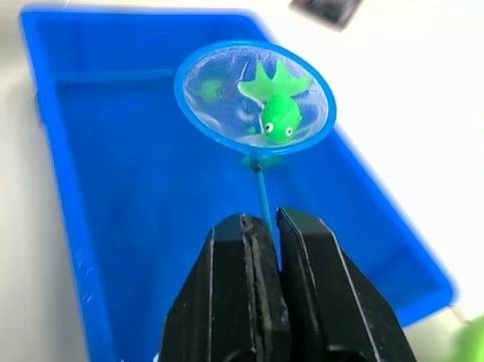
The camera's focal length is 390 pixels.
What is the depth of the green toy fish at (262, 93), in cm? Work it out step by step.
Physical size ≈ 3.3 cm
Endpoints: (240, 81), (300, 113)
Apparent size = √((300 − 240)² + (113 − 81)²) = 68 px
Depth = focal length × physical size / apparent size = 390 × 3.3 / 68 = 18.9 cm
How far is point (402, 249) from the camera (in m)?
0.229
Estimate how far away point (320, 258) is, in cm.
6.9
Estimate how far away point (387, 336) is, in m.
0.059
